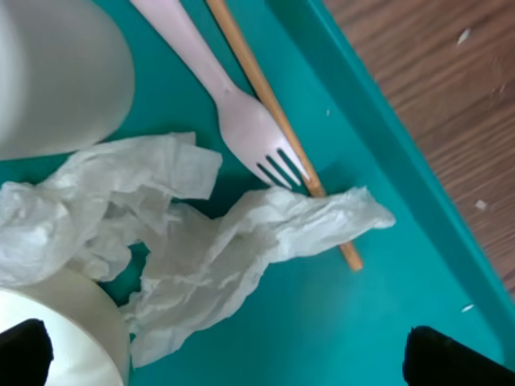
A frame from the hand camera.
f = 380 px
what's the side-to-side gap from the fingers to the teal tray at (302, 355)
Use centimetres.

right 4.6 cm

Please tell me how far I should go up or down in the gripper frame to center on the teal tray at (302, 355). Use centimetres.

down 10.9 cm

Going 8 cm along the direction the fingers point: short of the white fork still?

yes

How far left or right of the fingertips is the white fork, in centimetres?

right 1.2 cm

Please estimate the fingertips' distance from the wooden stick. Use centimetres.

13.0 cm

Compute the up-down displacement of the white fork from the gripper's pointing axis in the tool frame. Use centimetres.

up 2.5 cm

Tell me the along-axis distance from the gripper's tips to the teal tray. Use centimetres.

9.4 cm

